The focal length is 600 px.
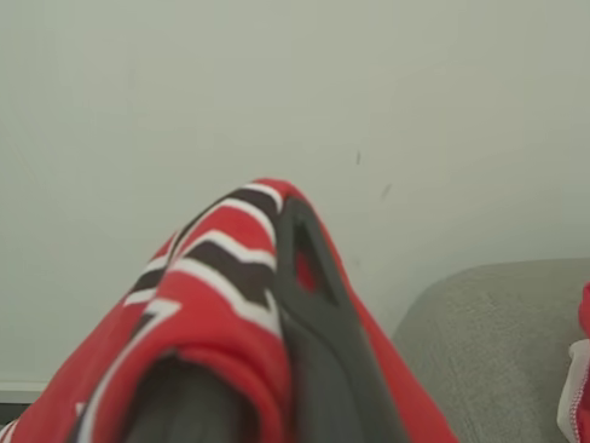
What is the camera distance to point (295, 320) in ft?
0.251

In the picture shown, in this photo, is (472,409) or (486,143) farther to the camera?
(486,143)

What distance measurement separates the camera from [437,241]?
25.68 inches

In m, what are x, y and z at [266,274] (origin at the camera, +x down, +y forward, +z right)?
(0.007, 0.083, -0.004)

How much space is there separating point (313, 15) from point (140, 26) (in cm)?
17.1

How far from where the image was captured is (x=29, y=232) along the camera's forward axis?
0.674 meters

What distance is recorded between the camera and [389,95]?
0.587m

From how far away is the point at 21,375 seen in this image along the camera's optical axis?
2.501 feet

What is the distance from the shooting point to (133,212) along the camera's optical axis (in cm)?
65.7

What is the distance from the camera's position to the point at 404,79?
22.82 inches

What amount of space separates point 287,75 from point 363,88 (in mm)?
78

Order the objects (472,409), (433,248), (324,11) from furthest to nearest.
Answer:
(433,248), (324,11), (472,409)

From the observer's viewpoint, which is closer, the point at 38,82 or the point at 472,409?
the point at 472,409

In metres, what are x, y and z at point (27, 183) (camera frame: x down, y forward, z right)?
(-0.043, 0.648, -0.296)

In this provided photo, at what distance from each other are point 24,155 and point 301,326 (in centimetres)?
63.8

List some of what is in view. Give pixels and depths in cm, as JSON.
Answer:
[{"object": "jersey", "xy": [195, 289], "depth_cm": 7.8}]

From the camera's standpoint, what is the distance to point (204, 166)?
24.78 inches

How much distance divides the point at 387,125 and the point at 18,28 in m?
0.387
